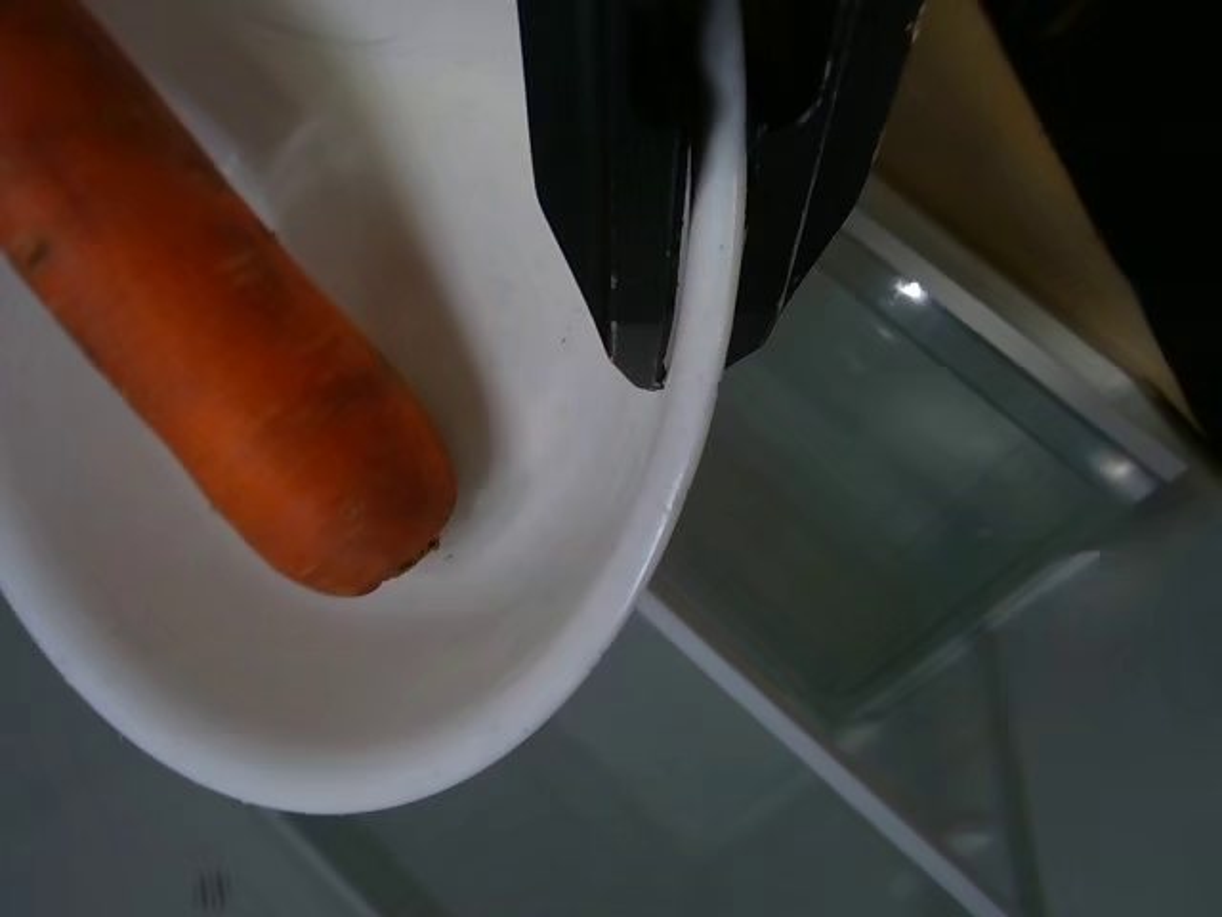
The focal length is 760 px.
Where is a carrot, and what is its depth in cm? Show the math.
Position in the image: (212, 365)
Endpoints: (100, 371), (269, 231)
Span in pixels = sqrt((269 - 100)^2 + (371 - 231)^2) = 219 px
True span ≈ 3.8 cm
Depth = focal length * true span / span in pixels = 760 * 3.8 / 219 = 13.2 cm
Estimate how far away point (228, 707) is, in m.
0.122
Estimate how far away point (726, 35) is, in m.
0.061
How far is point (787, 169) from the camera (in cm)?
6.7
